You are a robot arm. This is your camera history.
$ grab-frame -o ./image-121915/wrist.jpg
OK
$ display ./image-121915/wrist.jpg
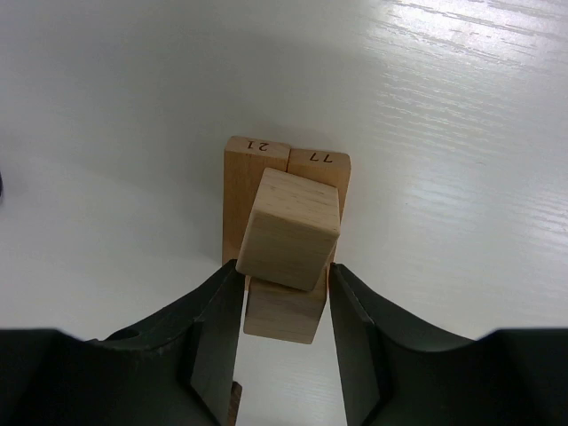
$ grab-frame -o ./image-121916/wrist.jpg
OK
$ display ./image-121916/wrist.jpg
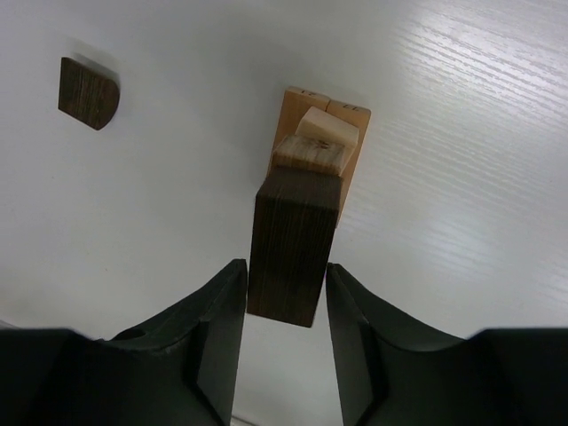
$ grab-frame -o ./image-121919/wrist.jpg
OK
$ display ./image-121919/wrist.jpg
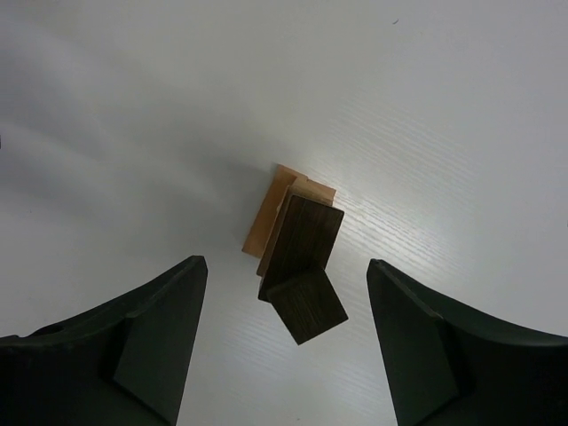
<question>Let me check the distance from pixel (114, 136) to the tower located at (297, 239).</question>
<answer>around 18.6 centimetres</answer>
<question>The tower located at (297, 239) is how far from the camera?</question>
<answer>around 18.4 centimetres</answer>
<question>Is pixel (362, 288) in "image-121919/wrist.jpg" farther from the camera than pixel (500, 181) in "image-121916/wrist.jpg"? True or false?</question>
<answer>true</answer>
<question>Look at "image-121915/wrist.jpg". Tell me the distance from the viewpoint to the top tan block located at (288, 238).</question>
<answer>around 11.5 centimetres</answer>
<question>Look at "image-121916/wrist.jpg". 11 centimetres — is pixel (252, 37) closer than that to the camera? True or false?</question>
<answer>false</answer>
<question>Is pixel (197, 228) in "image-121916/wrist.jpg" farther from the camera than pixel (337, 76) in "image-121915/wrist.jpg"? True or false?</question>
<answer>true</answer>
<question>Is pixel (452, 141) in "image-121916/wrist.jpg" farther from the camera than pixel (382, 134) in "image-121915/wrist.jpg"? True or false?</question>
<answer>true</answer>
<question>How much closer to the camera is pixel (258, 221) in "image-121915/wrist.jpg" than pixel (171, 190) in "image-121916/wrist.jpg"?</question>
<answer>14.1 centimetres</answer>
